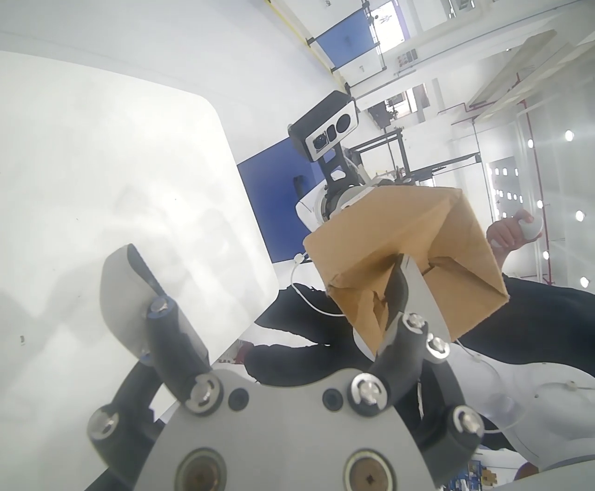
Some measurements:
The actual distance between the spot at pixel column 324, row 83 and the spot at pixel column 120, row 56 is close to 399.8 cm.
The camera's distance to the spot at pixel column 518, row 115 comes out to 455.9 cm.
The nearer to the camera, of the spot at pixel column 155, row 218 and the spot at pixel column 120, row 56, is the spot at pixel column 155, row 218.
